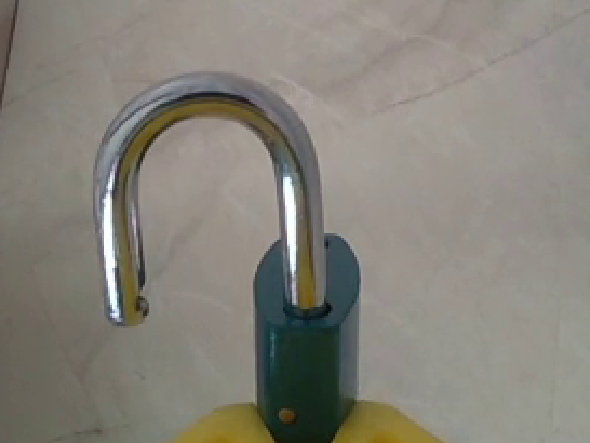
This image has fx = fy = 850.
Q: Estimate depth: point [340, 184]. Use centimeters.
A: Approximately 20.0 cm
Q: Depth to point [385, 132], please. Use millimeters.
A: Approximately 194 mm
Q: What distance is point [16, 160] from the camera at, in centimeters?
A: Approximately 28.3 cm
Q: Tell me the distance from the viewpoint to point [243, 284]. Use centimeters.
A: Approximately 21.7 cm
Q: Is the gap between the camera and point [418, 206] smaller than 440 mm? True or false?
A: True
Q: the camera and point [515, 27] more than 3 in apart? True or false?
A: True
